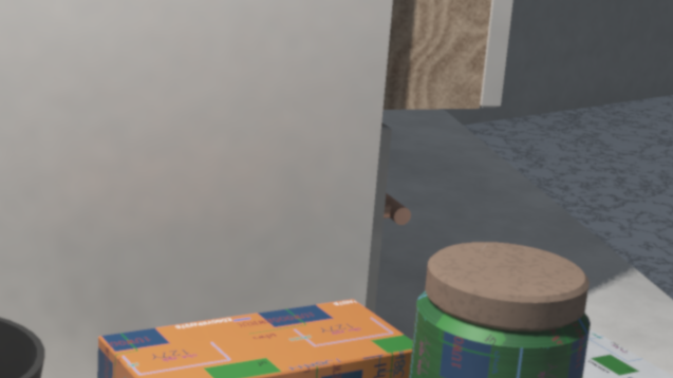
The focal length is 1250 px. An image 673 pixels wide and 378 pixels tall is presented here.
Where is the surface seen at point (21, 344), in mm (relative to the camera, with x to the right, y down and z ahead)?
(-127, 63, 507)

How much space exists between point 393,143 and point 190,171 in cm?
59.1

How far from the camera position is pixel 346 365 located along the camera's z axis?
1.768 ft

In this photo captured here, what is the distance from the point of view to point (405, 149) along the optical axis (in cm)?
118.9

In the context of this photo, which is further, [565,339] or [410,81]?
[410,81]

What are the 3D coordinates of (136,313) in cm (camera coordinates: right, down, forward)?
(-10.3, 6.4, 64.5)

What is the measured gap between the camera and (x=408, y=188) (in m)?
1.064

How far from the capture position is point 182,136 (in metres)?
0.626

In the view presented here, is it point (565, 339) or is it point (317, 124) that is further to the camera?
point (317, 124)

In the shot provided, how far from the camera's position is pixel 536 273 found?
1.699 feet

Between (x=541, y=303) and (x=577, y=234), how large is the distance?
49.6 centimetres

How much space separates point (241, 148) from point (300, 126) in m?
0.033

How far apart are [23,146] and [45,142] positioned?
1.1 centimetres

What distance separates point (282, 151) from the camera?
64.8 cm

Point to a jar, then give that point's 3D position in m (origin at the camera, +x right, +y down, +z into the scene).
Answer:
(497, 350), at (0.063, 0.064, 0.494)

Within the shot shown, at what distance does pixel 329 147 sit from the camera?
2.157 feet

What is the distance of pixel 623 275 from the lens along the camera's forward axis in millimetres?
896

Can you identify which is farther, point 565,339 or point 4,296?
point 4,296
